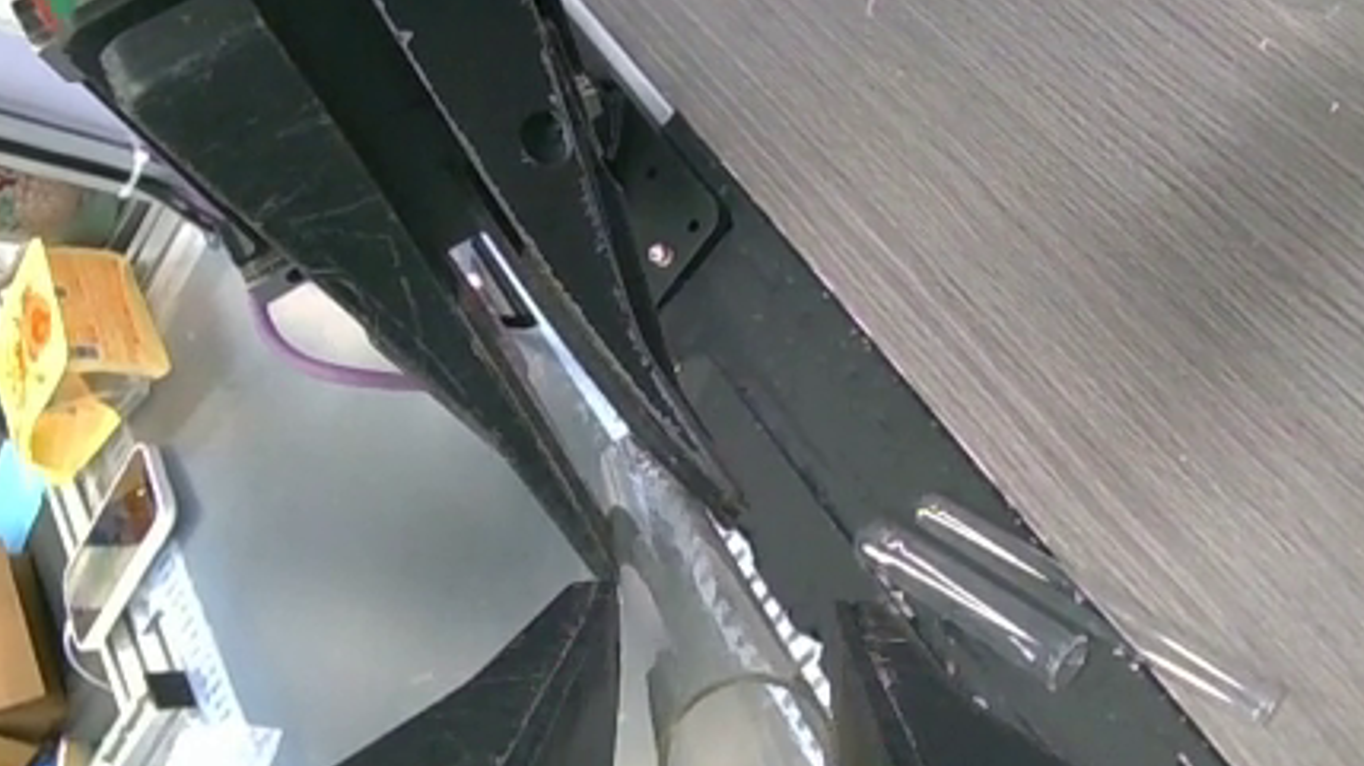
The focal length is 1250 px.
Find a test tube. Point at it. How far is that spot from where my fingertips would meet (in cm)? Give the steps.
Where the fingertips would meet: at (718, 613), depth ~ 14.9 cm
Test tube: at (1187, 662), depth ~ 42.0 cm
Ahead = object depth - fingertip depth = 42.0 - 14.9 = 27.1 cm
Right of the fingertips ~ 15.3 cm
Down from the fingertips ~ 4.9 cm
Distance = sqrt(ahead**2 + right**2 + down**2) = sqrt(27.1**2 + 15.3**2 + 4.9**2) = 31.5 cm
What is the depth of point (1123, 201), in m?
0.45
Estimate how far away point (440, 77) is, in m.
0.18
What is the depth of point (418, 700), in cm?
67.1
